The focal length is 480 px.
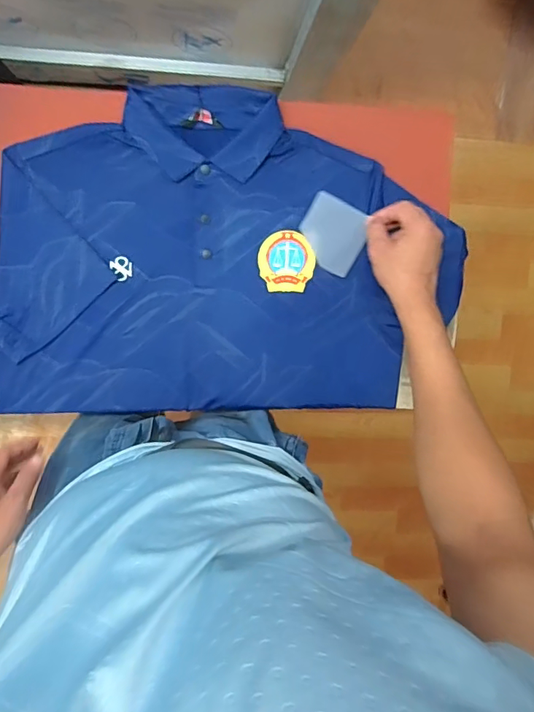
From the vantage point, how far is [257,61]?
3.698 ft

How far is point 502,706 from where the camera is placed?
0.695 ft

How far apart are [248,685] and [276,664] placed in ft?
0.051

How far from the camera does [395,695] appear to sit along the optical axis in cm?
21.2

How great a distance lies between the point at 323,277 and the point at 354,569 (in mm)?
413

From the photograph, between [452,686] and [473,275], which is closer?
[452,686]

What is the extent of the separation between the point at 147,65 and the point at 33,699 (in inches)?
48.36

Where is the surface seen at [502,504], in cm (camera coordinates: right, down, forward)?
(20.1, 12.6, 40.6)

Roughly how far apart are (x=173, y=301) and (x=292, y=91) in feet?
2.424

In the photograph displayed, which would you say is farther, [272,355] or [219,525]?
[272,355]

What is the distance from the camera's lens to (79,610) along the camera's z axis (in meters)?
0.283

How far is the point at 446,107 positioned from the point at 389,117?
0.933m

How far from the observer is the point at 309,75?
1.070 meters

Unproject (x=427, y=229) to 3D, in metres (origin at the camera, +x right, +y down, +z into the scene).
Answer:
(0.181, -0.143, 0.544)

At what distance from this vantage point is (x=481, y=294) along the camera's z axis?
150.2 centimetres

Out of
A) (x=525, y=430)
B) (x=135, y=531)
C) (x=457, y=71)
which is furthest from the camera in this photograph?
(x=525, y=430)

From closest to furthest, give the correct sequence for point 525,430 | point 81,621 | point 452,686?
point 452,686, point 81,621, point 525,430

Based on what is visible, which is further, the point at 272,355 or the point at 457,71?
the point at 457,71

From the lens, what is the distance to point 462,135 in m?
1.431

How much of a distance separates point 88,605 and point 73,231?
465mm

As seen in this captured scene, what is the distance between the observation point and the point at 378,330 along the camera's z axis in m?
0.654

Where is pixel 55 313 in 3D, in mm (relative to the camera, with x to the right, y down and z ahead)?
(-270, -54, 614)

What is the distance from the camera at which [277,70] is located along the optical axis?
115.7cm
